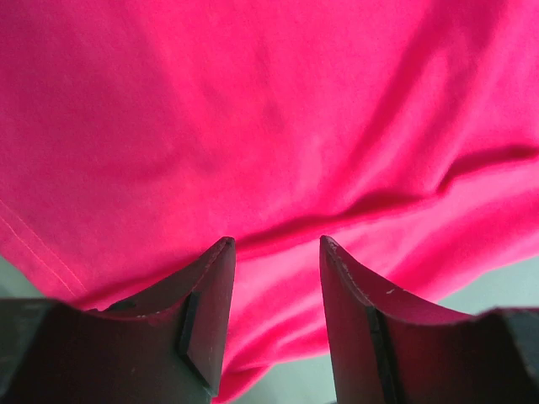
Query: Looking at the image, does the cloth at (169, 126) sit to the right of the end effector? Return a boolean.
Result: false
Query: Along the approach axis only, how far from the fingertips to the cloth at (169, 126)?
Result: Something like 40 mm.
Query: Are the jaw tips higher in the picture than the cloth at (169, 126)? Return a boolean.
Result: False.
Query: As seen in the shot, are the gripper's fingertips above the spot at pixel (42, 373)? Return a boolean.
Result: True.
